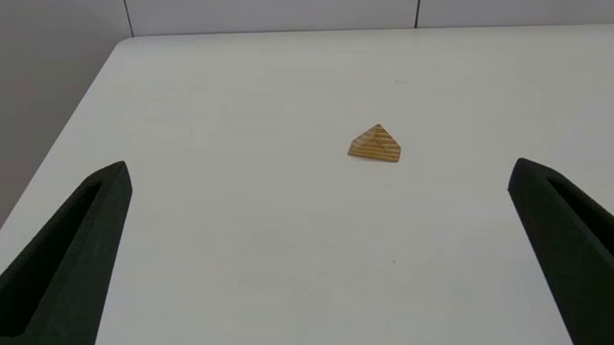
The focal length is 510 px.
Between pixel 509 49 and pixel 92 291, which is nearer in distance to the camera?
pixel 92 291

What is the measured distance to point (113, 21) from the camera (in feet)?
2.29

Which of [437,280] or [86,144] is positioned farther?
[86,144]

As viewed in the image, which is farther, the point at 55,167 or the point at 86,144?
the point at 86,144

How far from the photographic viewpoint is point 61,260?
0.09 metres

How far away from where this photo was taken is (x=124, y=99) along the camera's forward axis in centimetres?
57.6

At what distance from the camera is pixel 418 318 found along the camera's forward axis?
0.34 meters

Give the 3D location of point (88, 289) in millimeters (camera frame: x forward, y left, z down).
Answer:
(85, 38, 20)

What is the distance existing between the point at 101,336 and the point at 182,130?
0.25 meters

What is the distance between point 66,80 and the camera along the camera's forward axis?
0.76 m

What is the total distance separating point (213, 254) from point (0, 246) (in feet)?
0.57

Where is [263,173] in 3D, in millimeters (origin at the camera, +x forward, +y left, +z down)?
(467, 40, 1)

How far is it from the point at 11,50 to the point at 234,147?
1.467 ft

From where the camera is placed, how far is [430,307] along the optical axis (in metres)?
0.35

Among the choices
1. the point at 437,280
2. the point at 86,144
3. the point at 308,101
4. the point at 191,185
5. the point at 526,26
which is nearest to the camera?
the point at 437,280

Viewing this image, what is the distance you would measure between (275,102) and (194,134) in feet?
0.33

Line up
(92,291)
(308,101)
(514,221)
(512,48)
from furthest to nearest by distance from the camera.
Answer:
(512,48) > (308,101) > (514,221) > (92,291)

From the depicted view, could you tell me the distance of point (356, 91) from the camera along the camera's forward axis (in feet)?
1.92

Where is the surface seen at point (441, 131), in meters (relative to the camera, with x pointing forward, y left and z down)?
(0.516, -0.135, -0.040)

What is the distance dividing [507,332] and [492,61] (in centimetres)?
40.0

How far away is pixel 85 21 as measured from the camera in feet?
2.29

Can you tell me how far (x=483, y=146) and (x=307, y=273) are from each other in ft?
0.76

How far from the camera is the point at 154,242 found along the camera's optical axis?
1.306 feet
